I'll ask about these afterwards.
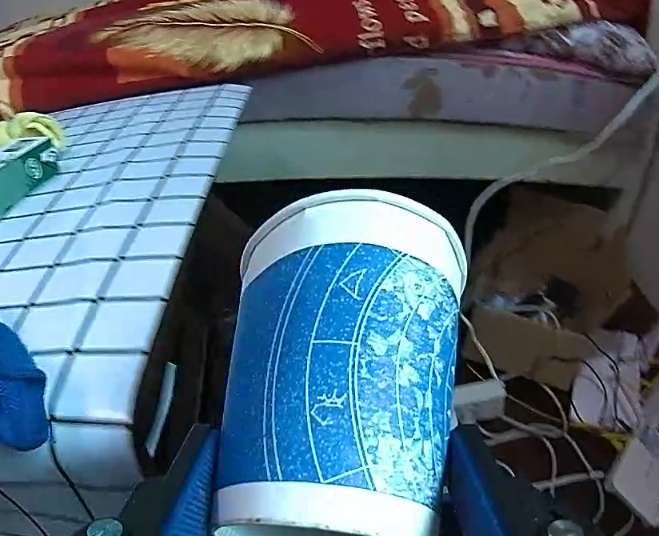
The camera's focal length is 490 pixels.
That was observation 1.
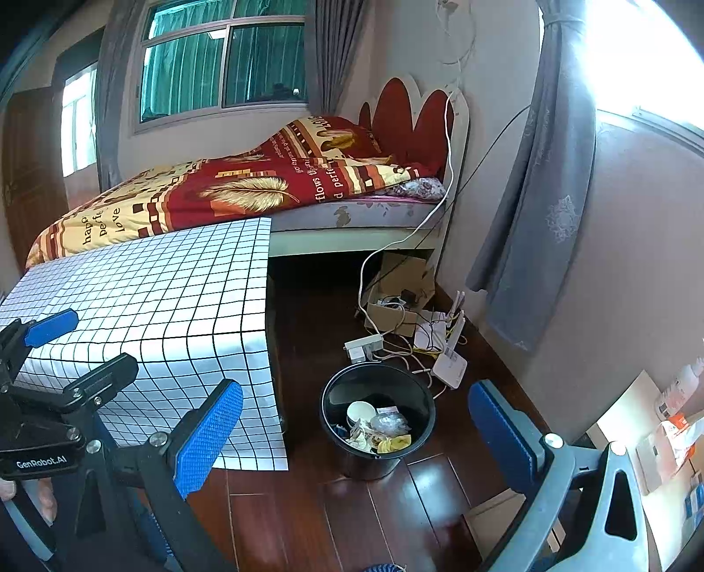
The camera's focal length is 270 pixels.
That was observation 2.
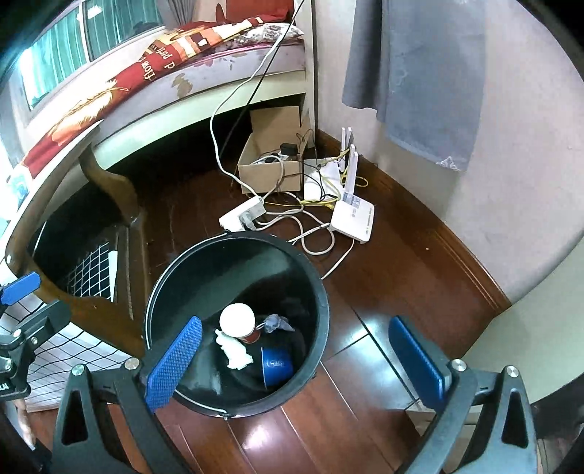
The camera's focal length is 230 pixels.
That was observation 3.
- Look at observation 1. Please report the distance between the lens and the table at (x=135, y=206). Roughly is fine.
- 32cm
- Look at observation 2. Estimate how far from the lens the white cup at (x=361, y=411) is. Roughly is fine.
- 64cm
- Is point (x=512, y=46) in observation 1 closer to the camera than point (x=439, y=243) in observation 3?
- No
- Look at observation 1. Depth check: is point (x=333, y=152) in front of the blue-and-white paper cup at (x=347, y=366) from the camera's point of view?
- No
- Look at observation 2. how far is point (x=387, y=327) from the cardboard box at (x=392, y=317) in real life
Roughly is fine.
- 5cm
